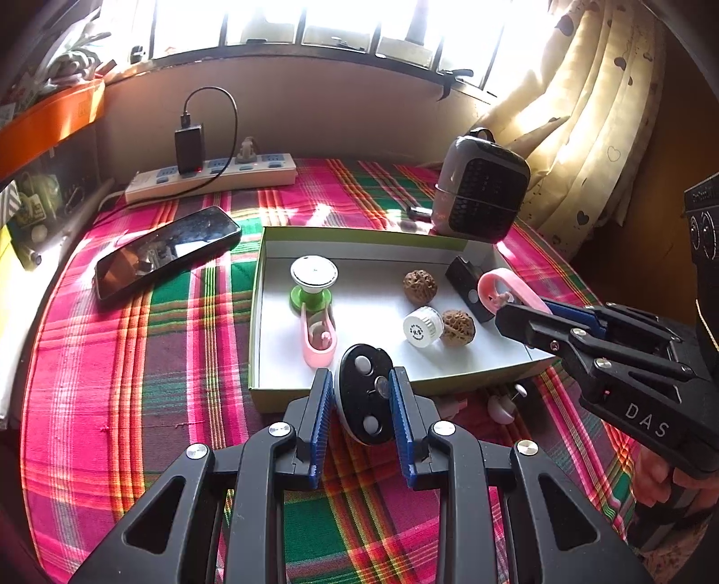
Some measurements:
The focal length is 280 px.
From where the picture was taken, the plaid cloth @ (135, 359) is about 0.152 m away.
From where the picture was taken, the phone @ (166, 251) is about 0.213 m away.
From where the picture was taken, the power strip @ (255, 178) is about 0.330 m away.
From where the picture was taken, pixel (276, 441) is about 0.072 m away.
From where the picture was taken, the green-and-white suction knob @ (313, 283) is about 0.188 m away.
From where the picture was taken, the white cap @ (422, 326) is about 0.195 m away.
